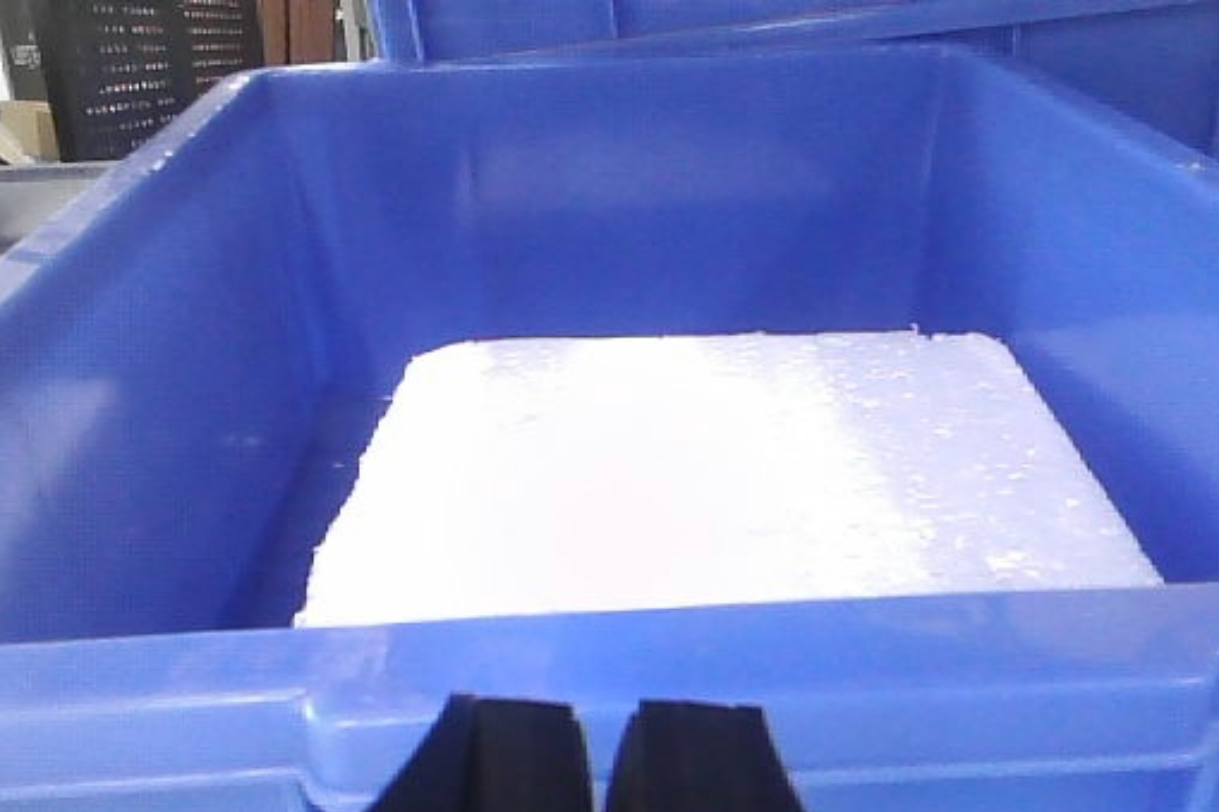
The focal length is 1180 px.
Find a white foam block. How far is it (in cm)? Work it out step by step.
Position in the image: (726, 468)
Edges: (353, 486), (1076, 450)
Apparent size = √((1076 - 353)² + (486 - 450)²) = 724 px
True size ≈ 24.1 cm
Distance = focal length × true size / apparent size = 1180 × 24.1 / 724 = 39.3 cm
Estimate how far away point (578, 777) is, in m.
0.10
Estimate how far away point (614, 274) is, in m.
0.60
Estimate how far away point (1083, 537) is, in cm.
35.0
